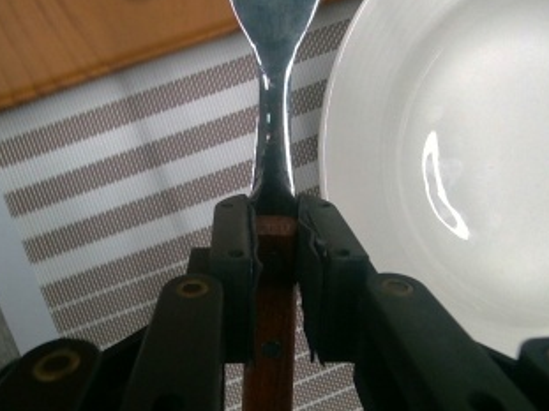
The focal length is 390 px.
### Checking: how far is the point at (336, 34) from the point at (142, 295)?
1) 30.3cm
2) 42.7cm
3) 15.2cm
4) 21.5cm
3

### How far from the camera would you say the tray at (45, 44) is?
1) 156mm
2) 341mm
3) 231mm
1

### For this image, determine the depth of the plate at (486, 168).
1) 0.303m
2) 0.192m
2

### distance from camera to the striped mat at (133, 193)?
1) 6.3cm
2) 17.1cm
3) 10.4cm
2

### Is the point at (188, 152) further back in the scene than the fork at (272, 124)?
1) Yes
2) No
1

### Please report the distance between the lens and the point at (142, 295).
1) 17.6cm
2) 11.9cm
1

